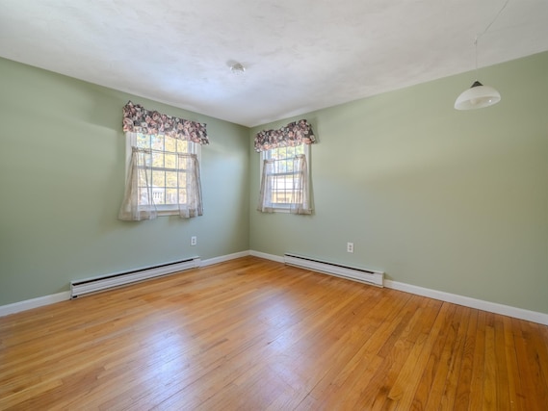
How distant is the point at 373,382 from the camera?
148cm

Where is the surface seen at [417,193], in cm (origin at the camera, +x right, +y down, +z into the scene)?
(161, -13, 275)

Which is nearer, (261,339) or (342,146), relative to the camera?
(261,339)

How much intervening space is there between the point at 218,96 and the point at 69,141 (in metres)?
1.69

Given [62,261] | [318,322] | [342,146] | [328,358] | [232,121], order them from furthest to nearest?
[232,121] → [342,146] → [62,261] → [318,322] → [328,358]

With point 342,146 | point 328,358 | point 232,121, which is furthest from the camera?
point 232,121

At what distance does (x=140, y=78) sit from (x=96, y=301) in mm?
2394

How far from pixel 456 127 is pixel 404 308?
1896mm

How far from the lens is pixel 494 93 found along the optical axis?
162cm

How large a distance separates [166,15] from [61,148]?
1831 mm

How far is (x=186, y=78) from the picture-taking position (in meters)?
2.66

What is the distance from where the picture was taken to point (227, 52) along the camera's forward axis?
2.17 meters

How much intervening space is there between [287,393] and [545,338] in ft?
6.88

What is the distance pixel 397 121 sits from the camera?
2881 mm

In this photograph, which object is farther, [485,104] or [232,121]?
[232,121]

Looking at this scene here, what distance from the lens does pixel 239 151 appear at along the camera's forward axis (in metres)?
4.36

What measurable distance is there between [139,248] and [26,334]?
4.31 feet

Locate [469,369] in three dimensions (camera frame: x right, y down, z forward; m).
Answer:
(1.27, 1.06, 1.59)

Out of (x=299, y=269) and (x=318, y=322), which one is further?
(x=299, y=269)

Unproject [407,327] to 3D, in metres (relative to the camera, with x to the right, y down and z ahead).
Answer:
(1.14, 1.04, 2.08)

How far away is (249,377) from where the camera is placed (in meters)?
1.52

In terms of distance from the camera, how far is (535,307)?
2.15 m

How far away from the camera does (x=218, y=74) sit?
2.57m
